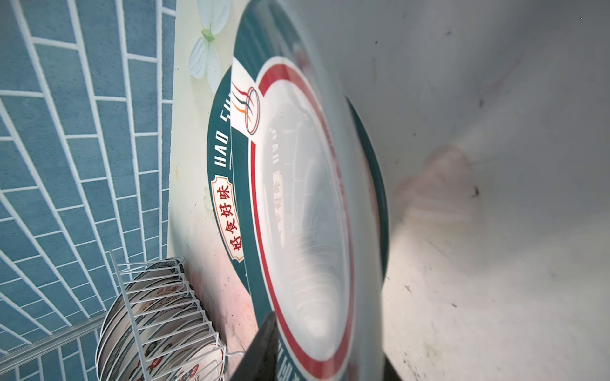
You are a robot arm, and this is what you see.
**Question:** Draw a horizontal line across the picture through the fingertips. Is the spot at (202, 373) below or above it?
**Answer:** below

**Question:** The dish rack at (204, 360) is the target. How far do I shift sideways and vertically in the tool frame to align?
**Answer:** left: 17.0 centimetres / down: 28.9 centimetres

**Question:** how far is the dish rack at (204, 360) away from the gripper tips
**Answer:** 36.4 centimetres

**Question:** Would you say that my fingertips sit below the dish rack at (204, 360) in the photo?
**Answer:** no

